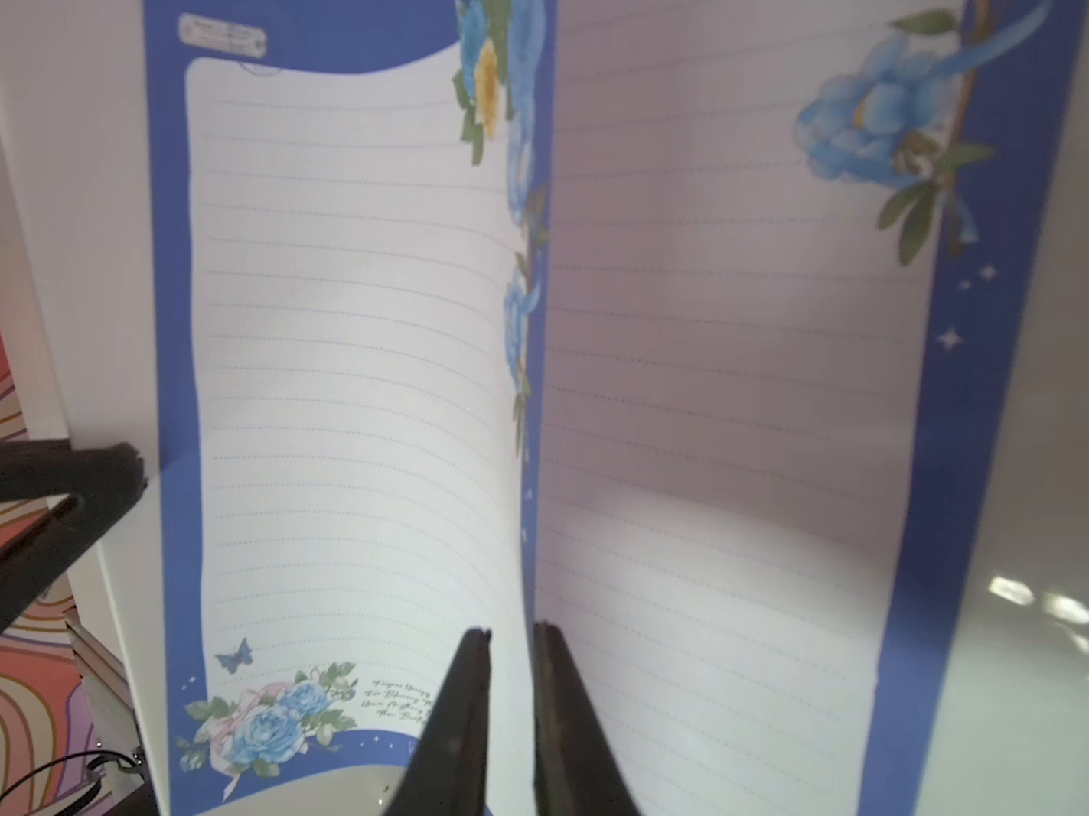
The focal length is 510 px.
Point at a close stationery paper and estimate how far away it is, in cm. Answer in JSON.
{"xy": [747, 275], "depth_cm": 10.2}
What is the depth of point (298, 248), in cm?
15.2
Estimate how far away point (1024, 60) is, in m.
0.075
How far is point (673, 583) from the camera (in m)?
0.127
